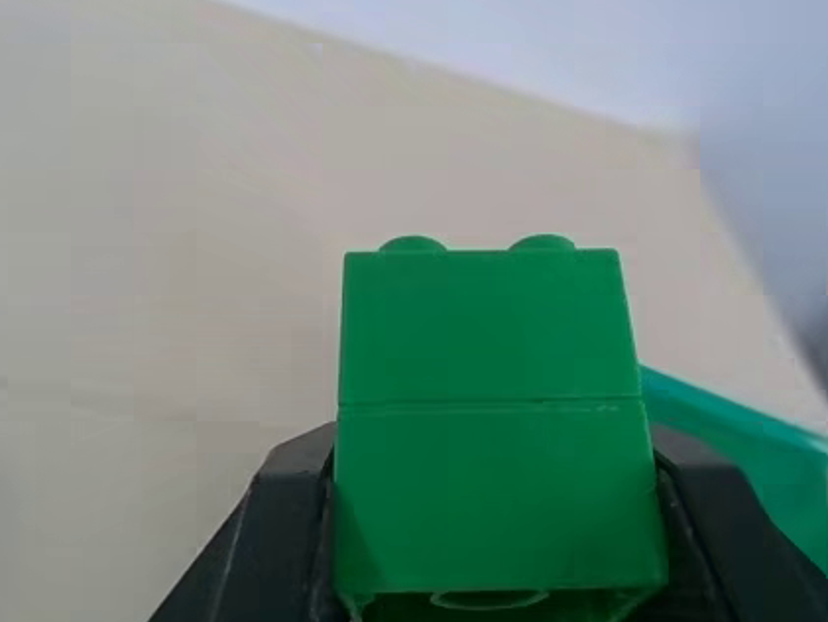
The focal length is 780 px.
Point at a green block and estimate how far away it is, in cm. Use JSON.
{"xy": [488, 447], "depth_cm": 7.7}
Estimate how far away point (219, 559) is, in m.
0.07
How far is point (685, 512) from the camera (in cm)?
7.1
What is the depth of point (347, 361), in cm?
8.2
